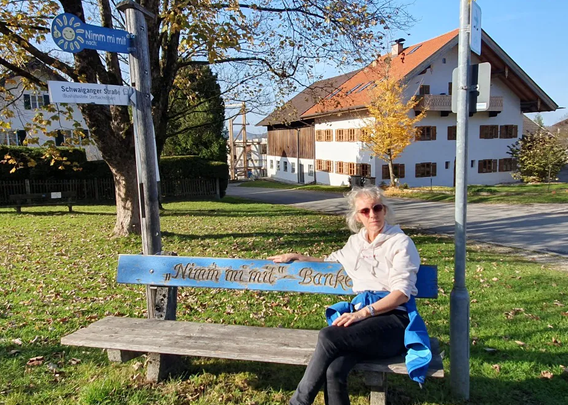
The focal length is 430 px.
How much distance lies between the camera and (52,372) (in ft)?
12.0

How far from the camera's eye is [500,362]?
369 cm

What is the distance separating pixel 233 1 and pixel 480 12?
22.6 ft

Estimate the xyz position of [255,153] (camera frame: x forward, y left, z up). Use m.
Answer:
(57.17, 3.81, 6.57)

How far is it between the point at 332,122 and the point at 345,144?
2.56 m

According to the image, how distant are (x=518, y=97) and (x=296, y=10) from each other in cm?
2875

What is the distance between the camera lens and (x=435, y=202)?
19.4 meters

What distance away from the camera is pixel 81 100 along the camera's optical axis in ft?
12.5

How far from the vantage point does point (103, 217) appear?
48.0ft

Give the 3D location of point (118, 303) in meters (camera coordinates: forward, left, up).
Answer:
(5.49, 2.10, -1.28)

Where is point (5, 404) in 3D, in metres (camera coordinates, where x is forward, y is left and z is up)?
(3.19, 2.04, -1.48)

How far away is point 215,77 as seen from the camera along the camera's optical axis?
2481cm

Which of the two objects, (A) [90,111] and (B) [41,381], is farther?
(A) [90,111]

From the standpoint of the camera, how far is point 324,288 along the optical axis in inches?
132

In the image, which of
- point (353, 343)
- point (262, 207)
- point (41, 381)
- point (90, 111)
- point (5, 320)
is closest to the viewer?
point (353, 343)

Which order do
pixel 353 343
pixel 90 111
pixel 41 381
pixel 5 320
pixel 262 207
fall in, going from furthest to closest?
pixel 262 207, pixel 90 111, pixel 5 320, pixel 41 381, pixel 353 343

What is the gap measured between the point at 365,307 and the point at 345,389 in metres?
0.54

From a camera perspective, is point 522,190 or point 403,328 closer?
point 403,328

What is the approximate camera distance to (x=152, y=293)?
382 centimetres

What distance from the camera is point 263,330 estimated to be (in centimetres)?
348

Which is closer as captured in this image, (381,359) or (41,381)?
(381,359)

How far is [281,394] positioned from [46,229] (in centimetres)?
1049

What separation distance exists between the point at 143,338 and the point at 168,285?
1.62 ft
